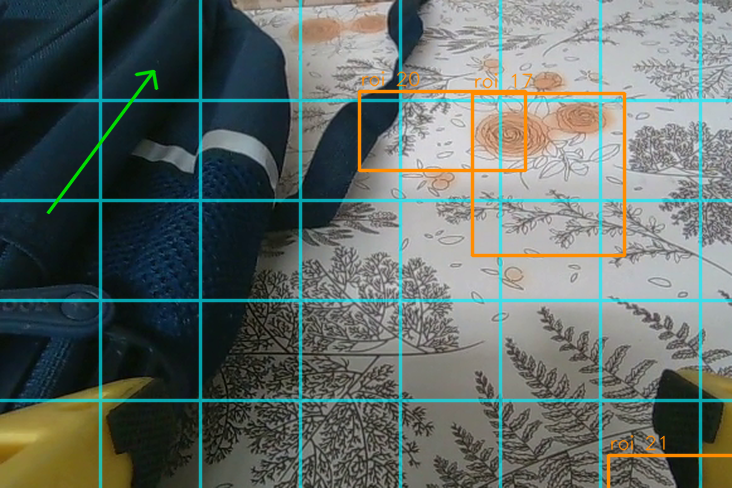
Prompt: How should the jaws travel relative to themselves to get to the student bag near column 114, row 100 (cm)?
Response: About 10.1 cm to the left, 3.5 cm up and 9.9 cm forward.

